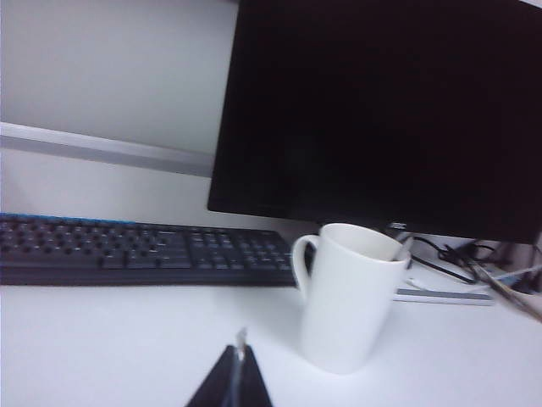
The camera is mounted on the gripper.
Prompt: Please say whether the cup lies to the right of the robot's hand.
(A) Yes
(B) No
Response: (A) Yes

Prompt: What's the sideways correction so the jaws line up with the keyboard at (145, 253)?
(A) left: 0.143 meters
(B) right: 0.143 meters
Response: (A) left: 0.143 meters

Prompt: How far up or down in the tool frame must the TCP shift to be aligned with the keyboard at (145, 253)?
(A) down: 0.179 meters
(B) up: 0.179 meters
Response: (A) down: 0.179 meters

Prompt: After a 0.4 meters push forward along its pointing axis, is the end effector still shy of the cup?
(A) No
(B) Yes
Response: (A) No

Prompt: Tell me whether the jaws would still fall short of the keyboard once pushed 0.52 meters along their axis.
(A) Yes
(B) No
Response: (B) No

